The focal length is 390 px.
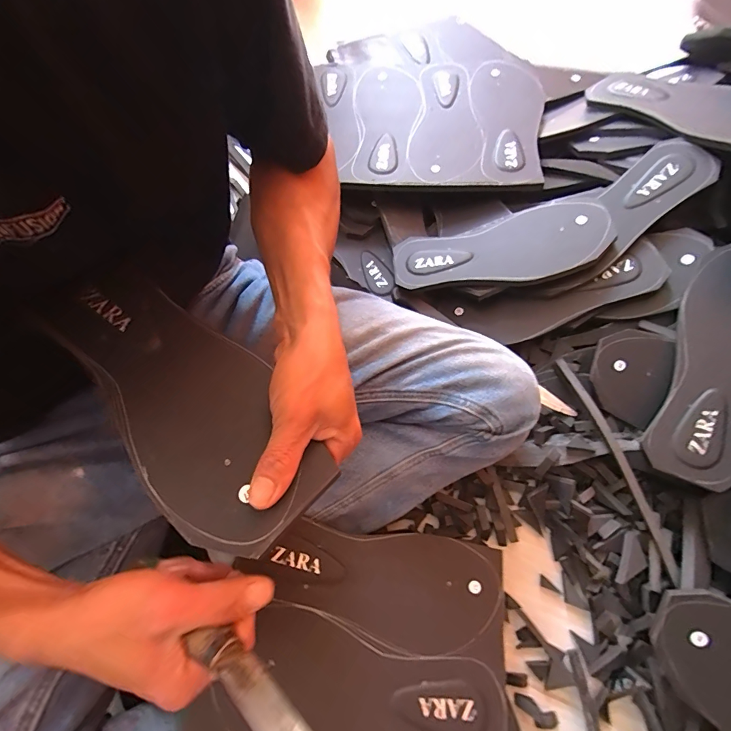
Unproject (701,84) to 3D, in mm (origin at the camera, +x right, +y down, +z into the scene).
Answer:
(413, -346, 483)

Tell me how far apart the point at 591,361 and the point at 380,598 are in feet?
1.14

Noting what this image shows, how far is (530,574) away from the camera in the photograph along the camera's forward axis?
0.43 m

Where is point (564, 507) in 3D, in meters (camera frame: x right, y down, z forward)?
(0.213, 0.152, 0.420)

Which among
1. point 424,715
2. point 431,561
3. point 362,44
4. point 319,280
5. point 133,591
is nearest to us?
point 133,591

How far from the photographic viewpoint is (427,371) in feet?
1.20

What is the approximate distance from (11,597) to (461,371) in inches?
13.42

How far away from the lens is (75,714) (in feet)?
0.95

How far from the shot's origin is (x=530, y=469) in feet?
1.43

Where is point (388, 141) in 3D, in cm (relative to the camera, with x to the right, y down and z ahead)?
(3.2, -31.3, 55.1)

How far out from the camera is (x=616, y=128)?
1.661ft

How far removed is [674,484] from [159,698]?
19.44 inches

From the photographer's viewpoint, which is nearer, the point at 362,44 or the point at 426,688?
the point at 426,688

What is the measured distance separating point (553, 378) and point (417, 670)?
1.075ft

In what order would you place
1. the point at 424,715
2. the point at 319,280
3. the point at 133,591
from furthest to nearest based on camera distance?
the point at 424,715 > the point at 319,280 > the point at 133,591

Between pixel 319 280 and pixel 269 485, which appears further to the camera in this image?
pixel 319 280

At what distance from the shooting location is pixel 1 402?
0.33 metres

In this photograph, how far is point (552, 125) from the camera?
0.55 meters

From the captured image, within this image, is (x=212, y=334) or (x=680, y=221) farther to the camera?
(x=680, y=221)

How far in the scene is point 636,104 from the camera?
50.5cm

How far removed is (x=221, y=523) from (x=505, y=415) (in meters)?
0.24

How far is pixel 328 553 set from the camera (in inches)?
14.76

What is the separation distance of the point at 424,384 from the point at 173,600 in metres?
0.24
